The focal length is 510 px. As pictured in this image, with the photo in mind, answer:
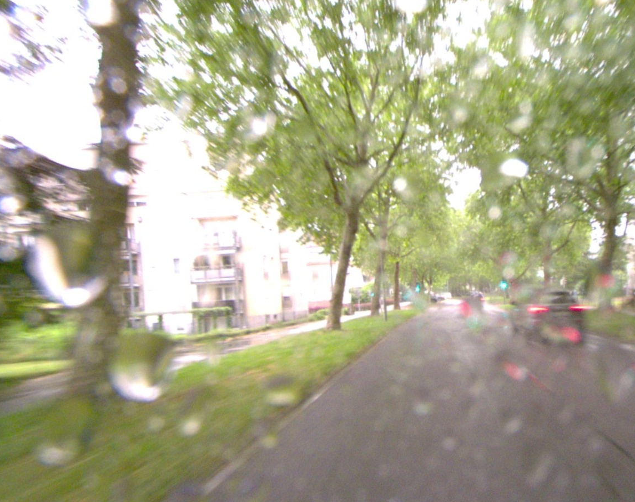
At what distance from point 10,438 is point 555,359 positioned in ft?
32.0

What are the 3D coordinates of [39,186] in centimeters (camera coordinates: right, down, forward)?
(-614, -139, 1365)

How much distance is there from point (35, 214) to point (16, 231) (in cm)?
61

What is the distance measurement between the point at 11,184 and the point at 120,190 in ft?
27.4

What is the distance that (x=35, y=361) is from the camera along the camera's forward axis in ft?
67.1

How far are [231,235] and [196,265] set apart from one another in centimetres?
408

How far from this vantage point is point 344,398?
325 inches

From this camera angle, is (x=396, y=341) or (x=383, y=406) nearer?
(x=383, y=406)

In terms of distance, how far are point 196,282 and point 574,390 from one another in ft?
128

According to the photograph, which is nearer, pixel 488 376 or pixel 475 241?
pixel 488 376

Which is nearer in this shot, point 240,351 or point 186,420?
point 186,420

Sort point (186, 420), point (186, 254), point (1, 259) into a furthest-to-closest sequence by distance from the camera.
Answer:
point (186, 254) > point (1, 259) > point (186, 420)

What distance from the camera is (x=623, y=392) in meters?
6.83

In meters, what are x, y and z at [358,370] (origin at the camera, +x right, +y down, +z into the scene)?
(1.00, 2.71, 11.26)

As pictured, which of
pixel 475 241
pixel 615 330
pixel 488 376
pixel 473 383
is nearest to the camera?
pixel 473 383

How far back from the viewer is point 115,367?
293 inches

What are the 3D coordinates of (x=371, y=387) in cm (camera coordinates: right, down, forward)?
(104, 250, 903)

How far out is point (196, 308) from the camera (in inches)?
1574

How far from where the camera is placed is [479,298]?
49799 millimetres

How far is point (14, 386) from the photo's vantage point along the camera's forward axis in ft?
47.2

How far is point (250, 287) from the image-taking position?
44.2 m

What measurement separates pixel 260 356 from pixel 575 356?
9.47 meters

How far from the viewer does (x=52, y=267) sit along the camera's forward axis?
45.6 ft
